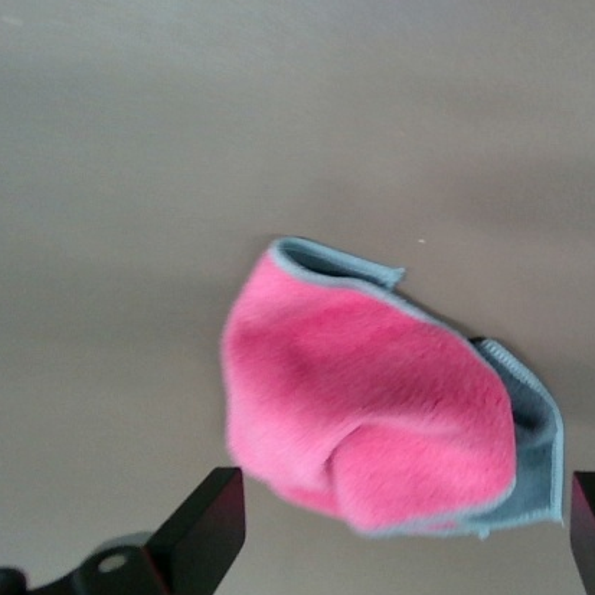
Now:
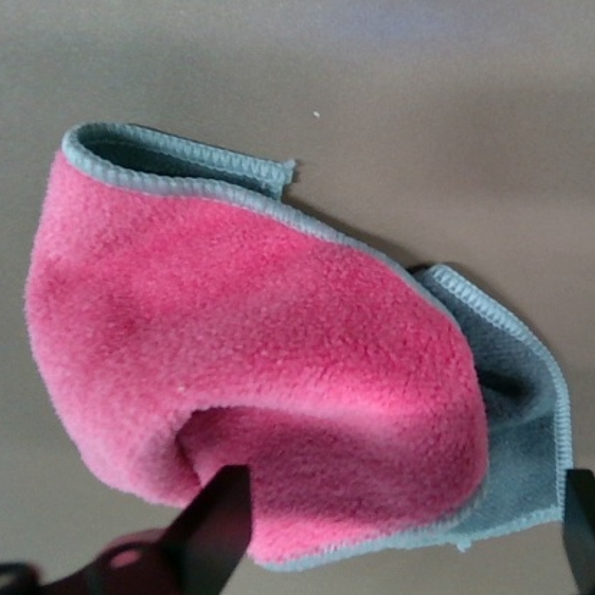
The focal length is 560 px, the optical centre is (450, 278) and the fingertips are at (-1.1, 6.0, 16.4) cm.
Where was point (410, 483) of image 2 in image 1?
[470, 480]
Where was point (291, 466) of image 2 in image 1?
[395, 464]
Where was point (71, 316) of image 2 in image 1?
[262, 360]
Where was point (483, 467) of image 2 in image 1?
[513, 474]
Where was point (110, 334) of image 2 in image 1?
[293, 373]
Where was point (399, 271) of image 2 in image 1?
[467, 343]
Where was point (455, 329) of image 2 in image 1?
[500, 383]
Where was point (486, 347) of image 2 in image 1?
[515, 394]
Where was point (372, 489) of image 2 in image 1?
[444, 482]
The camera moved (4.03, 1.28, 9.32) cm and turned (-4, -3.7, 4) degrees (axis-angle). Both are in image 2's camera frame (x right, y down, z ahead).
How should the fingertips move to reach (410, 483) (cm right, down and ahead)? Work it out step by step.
Same point in image 1: (470, 480)
Lens distortion: small
Corrected for the turn = (470, 480) rotated by (4, 3.7, -4) degrees = (518, 435)
Parallax in x = 518 − 410 = 108 px
Pixels from centre = 518 − 450 = 68 px
Depth = (focal length × move right − pixels from centre × move ahead) ÷ parallax = (560 × 4.03 − 68 × 9.32) ÷ 108 = (2256.8 − 633.76) ÷ 108 = 1623.04 ÷ 108 = 15.0 cm
Right of the camera = (x − centre x) × depth ÷ focal length = (410 − 450) × 15.0 ÷ 560 = -1.1 cm
Down from the camera = (y − centre y) × depth ÷ focal length = (483 − 278) × 15.0 ÷ 560 = 5.5 cm
From the fingertips = (right, down, depth) − fingertips = (-1.1, 5.5, 15.0) − (-1.1, 6.0, 16.4) = (0.0, -0.5, -1.4) cm
Would the fingertips close on that exact spot? yes
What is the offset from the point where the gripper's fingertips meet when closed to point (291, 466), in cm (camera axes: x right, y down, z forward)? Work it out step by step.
Same point in image 1: (395, 464)
Lens distortion: small
Corrected for the turn = (395, 464) rotated by (4, 3.7, -4) degrees = (443, 423)
Parallax in x = 443 − 291 = 152 px
Pixels from centre = 443 − 450 = -7 px
Depth = (focal length × move right − pixels from centre × move ahead) ÷ parallax = (560 × 4.03 − (-7) × 9.32) ÷ 152 = (2256.8 − (-65.24)) ÷ 152 = 2322.04 ÷ 152 = 15.3 cm
Right of the camera = (x − centre x) × depth ÷ focal length = (291 − 450) × 15.3 ÷ 560 = -4.3 cm
Down from the camera = (y − centre y) × depth ÷ focal length = (466 − 278) × 15.3 ÷ 560 = 5.1 cm
From the fingertips = (right, down, depth) − fingertips = (-4.3, 5.1, 15.3) − (-1.1, 6.0, 16.4) = (-3.2, -0.9, -1.1) cm
Would the fingertips close on that exact spot? maybe
